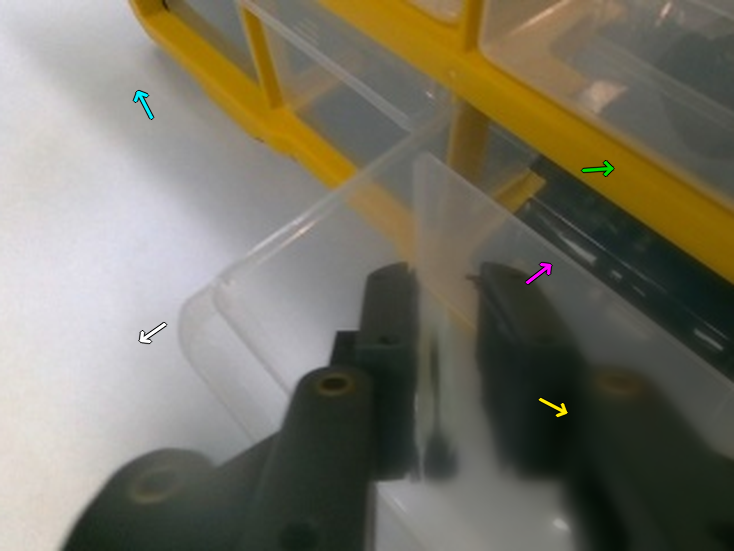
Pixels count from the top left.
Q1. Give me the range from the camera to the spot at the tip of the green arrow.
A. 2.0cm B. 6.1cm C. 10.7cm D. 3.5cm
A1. C

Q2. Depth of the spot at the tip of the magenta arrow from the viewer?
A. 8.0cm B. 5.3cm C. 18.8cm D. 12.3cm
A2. D

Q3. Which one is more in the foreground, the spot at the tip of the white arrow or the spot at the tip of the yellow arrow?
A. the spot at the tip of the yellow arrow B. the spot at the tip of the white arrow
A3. A

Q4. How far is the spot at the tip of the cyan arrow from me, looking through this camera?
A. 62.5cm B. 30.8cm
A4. B

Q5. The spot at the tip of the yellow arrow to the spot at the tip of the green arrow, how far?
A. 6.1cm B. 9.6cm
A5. A

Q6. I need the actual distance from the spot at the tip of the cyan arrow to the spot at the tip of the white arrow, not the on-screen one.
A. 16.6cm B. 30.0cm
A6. A

